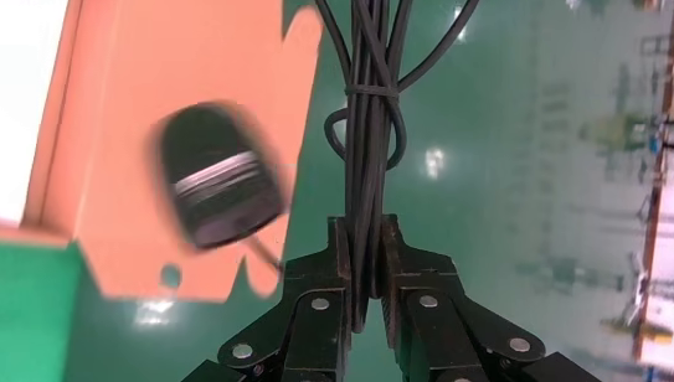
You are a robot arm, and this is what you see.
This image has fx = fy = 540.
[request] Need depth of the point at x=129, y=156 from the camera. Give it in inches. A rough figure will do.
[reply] 17 in.
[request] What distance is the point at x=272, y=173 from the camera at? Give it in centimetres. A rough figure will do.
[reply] 57 cm.
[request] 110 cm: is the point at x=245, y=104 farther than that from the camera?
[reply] No.
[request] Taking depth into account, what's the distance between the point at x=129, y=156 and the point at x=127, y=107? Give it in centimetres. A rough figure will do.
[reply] 4 cm.
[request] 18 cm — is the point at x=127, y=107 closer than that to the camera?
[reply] No.
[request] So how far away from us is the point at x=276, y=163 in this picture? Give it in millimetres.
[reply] 576 mm.
